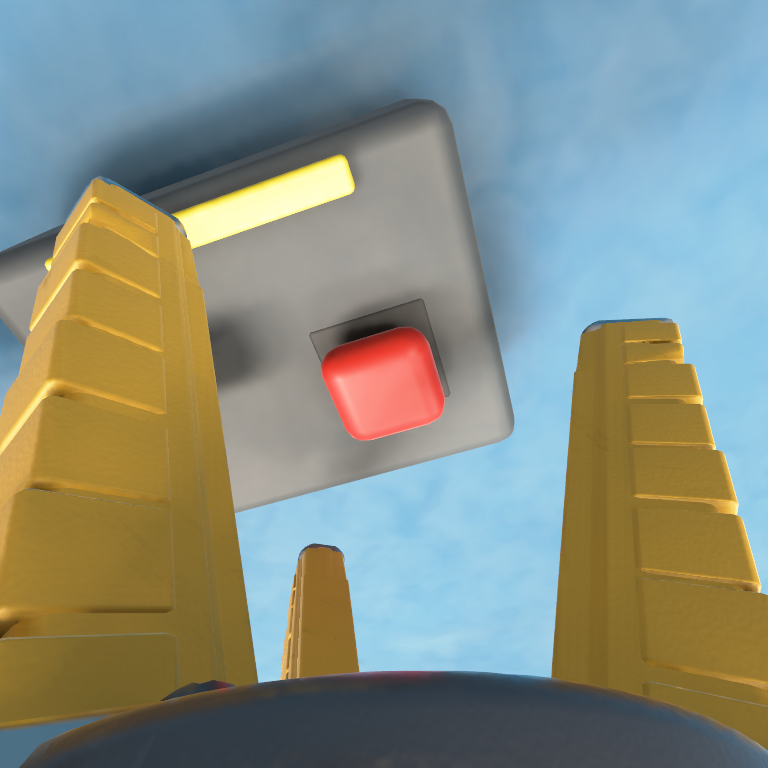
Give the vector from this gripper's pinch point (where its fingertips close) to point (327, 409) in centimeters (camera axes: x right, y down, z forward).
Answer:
(-1.5, 0.5, 3.3)

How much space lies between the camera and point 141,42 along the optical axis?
15.7 cm

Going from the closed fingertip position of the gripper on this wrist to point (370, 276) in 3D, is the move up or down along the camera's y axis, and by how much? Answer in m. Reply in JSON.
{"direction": "up", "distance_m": 0.037}

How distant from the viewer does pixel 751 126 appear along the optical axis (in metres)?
0.178

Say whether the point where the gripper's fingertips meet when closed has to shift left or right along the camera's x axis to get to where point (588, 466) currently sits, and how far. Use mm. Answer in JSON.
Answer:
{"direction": "right", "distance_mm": 41}

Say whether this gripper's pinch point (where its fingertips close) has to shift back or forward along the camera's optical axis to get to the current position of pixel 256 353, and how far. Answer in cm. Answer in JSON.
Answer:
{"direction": "forward", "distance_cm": 2.0}

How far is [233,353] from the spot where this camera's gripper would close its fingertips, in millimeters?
50

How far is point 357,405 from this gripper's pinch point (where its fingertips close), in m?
0.009

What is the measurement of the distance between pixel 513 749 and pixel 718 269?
0.236 meters

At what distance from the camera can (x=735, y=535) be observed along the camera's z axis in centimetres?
6.6

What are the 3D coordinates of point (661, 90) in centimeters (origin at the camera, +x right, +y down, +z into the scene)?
(9.9, -10.4, 17.0)

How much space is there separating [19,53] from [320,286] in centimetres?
12.8

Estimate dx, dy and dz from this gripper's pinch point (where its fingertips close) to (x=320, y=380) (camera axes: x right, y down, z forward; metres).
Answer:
(-0.016, -0.006, 0.027)

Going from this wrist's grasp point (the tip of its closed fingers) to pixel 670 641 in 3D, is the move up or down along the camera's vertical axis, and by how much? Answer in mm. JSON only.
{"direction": "down", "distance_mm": 26}

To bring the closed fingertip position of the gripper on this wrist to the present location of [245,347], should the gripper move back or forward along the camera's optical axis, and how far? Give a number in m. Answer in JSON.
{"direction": "forward", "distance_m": 0.019}

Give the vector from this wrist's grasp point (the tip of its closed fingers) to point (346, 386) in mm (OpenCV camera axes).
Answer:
(-6, -4, 5)

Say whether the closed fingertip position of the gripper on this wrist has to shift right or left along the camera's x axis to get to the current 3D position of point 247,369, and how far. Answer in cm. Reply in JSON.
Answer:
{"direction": "left", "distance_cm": 4.0}

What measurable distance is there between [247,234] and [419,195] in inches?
1.96

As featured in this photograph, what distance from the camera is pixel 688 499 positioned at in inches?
2.86

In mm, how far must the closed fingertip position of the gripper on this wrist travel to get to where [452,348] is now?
39
